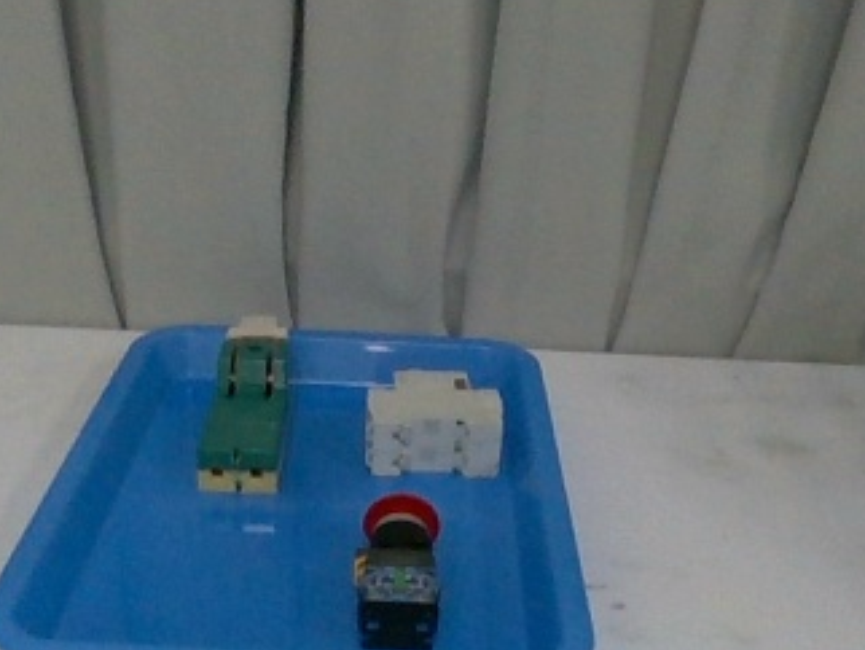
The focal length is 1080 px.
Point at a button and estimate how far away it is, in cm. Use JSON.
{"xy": [398, 568], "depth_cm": 48.5}
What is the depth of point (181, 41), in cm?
63.2
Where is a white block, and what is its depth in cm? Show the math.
Location: (431, 428)
Endpoints: (366, 424), (501, 424)
Apparent span = 501 - 366 = 135 px
Physical span ~ 7.4 cm
Distance from the camera = focal length * physical span / apparent span = 1080 * 7.4 / 135 = 59.2 cm
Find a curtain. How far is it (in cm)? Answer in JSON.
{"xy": [315, 60], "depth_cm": 63.5}
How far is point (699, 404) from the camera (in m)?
0.69
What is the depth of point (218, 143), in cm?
66.7
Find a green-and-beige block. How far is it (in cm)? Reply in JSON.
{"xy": [248, 406], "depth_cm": 60.9}
